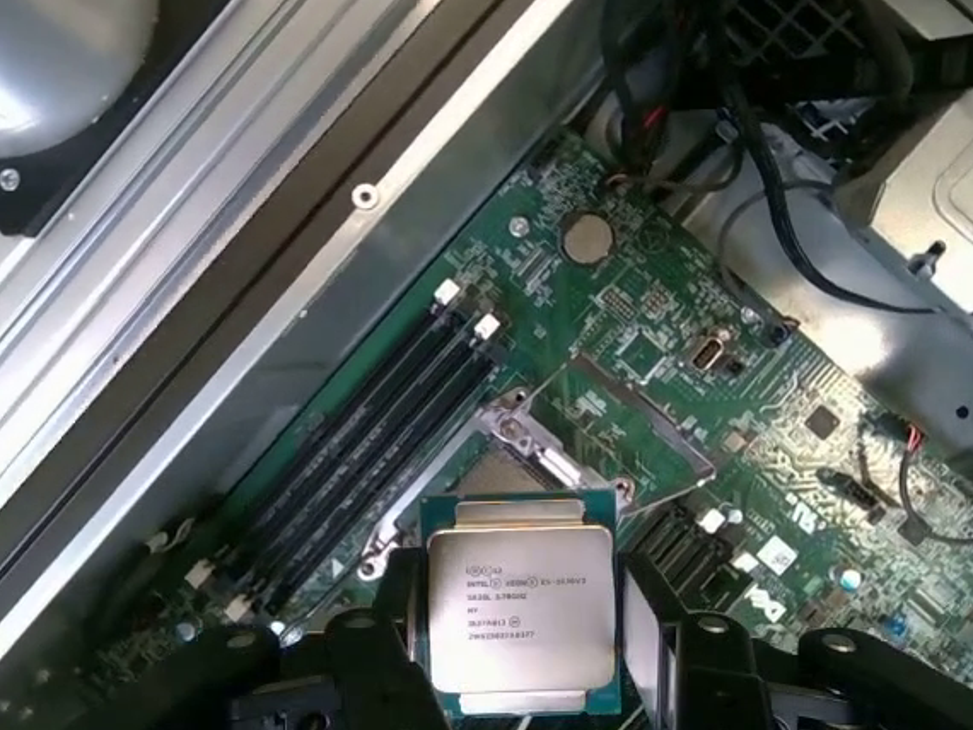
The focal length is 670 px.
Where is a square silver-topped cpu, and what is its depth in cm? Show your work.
Location: (523, 594)
Endpoints: (522, 526), (522, 691)
Apparent size = 691 - 526 = 165 px
Actual size ≈ 3.3 cm
Distance = focal length × actual size / apparent size = 670 × 3.3 / 165 = 13.4 cm
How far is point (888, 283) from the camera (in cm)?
28.5
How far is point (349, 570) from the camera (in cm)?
27.7
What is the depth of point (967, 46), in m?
0.185
